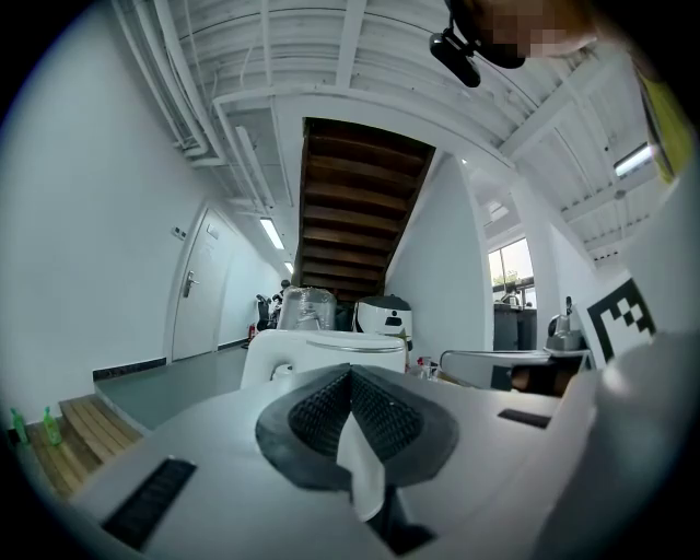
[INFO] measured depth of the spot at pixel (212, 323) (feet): 7.3
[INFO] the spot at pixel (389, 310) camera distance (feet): 4.9
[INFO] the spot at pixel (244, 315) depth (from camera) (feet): 11.0
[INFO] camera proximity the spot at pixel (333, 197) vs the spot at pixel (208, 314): spot at pixel (333, 197)
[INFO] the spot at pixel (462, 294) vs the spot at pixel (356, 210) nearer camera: spot at pixel (462, 294)
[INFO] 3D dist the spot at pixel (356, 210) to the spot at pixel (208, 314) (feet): 8.8
